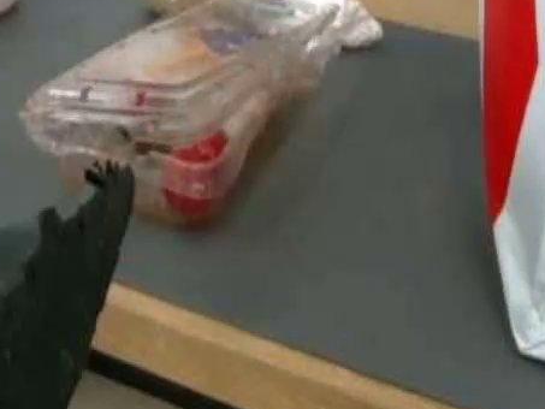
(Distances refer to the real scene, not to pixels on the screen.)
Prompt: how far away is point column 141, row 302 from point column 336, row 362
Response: 80 mm

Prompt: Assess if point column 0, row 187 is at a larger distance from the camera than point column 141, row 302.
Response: Yep

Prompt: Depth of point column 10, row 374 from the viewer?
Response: 89 mm

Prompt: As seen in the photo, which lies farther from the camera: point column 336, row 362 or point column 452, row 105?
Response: Point column 452, row 105

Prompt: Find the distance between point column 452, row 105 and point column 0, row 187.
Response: 290 mm

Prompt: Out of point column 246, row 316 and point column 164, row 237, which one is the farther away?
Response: Point column 164, row 237

